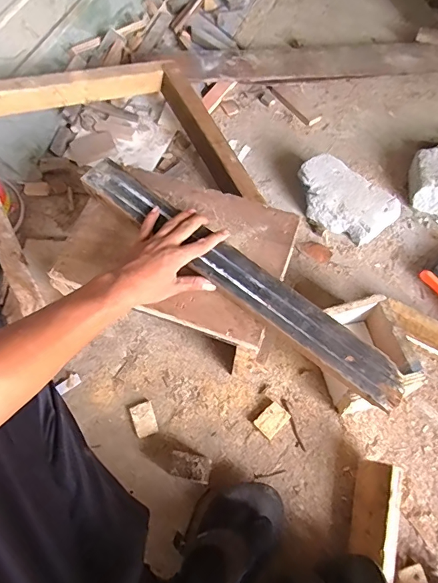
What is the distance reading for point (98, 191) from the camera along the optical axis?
2.008 ft

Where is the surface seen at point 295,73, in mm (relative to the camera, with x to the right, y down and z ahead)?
(193, -551, 1038)

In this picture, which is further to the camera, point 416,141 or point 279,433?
point 416,141

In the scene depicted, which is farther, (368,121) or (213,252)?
(368,121)

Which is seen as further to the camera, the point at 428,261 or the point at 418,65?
the point at 418,65

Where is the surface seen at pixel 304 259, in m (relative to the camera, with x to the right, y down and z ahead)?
(0.175, -0.065, 0.841)

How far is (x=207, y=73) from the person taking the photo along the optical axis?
101.4 cm

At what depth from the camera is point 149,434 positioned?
697 mm

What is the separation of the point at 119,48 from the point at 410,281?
3.002 ft

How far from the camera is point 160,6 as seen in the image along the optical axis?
3.821 feet

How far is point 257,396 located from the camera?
729mm

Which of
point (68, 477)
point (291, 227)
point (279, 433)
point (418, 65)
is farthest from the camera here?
point (418, 65)

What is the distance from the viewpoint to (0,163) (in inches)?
35.61

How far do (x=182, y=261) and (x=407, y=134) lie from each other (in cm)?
76.0

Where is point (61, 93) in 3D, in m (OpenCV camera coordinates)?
(-0.319, -0.402, 0.836)

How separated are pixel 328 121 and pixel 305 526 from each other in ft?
2.876

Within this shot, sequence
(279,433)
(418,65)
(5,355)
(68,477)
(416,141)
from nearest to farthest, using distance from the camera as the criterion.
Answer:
1. (5,355)
2. (68,477)
3. (279,433)
4. (416,141)
5. (418,65)

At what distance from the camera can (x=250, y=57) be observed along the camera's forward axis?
104.6 centimetres

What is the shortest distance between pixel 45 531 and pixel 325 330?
15.61 inches

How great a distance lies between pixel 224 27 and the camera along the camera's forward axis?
115.9cm

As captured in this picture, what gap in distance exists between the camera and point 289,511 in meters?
0.651

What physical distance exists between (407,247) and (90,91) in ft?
2.437

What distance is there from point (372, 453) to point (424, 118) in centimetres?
81.6
